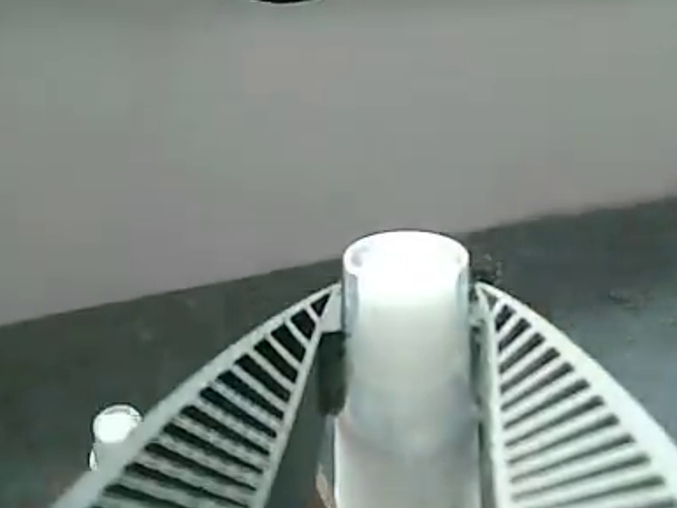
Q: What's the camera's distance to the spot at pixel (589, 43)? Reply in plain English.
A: Around 55.2 cm.
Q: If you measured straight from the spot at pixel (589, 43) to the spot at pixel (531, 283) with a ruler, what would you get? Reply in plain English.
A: Roughly 18.7 cm in a straight line.
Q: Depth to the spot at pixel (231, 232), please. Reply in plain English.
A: That's 54.0 cm.
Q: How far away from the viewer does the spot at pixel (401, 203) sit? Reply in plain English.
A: It's roughly 58.8 cm from the lens.
